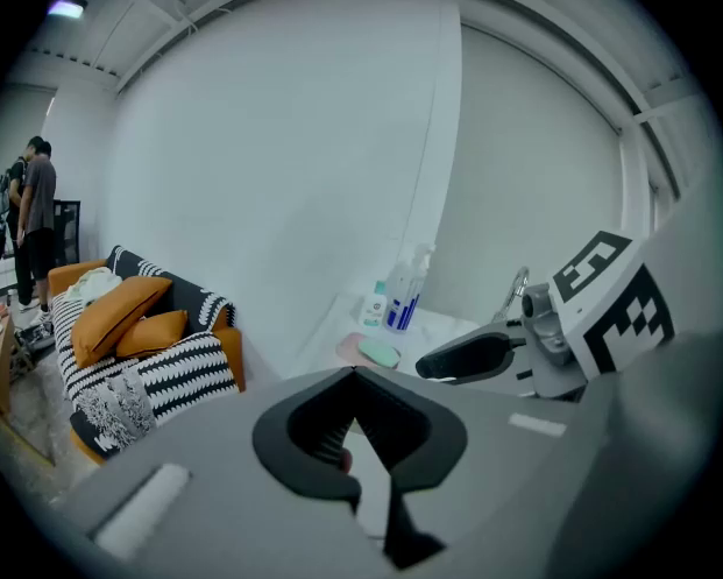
Camera distance of point (x=229, y=252)?
(A) 102.5 cm
(B) 56.4 cm
-> (B) 56.4 cm
In this image, which is closer: point (x=389, y=372) or point (x=292, y=323)?
(A) point (x=389, y=372)
(B) point (x=292, y=323)
-> (A) point (x=389, y=372)
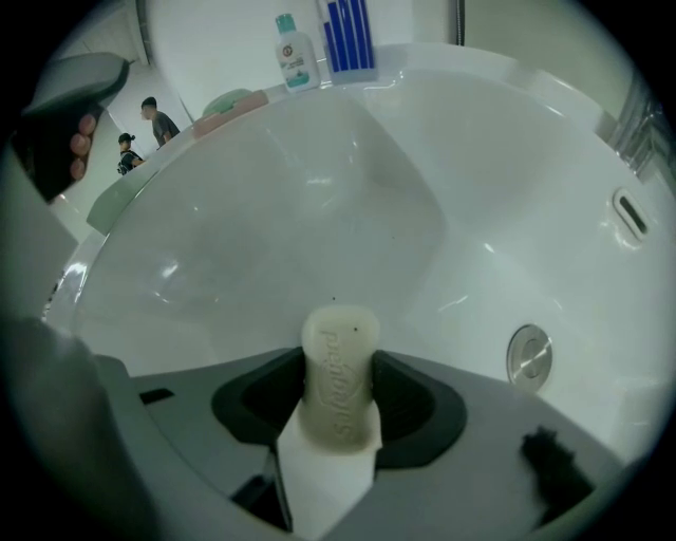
Camera distance of point (x=318, y=351)?
(A) 2.3 cm
(B) 9.1 cm
(C) 4.6 cm
(D) 18.0 cm
-> (B) 9.1 cm
In this image, which is closer: point (x=476, y=247) or point (x=303, y=378)?
(A) point (x=476, y=247)
(B) point (x=303, y=378)
-> (B) point (x=303, y=378)
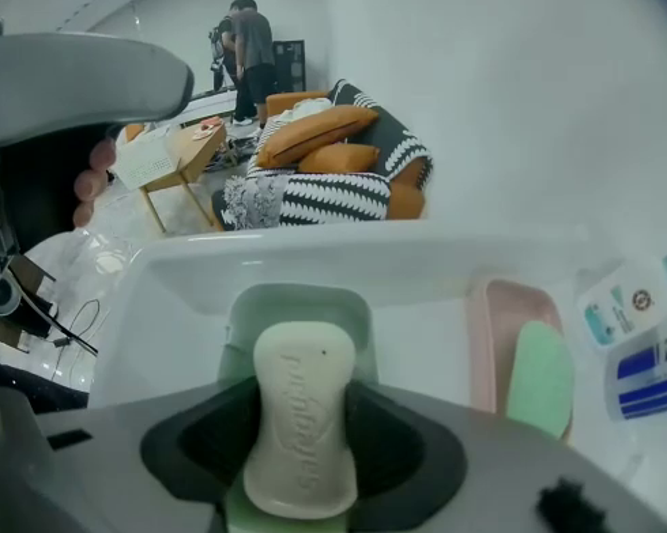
Camera distance of the green soap dish at (x=300, y=303)?
(A) 12.1 cm
(B) 5.8 cm
-> (A) 12.1 cm
In this image, which is closer: point (x=441, y=294) or point (x=264, y=392)?
(A) point (x=441, y=294)
(B) point (x=264, y=392)
-> (B) point (x=264, y=392)
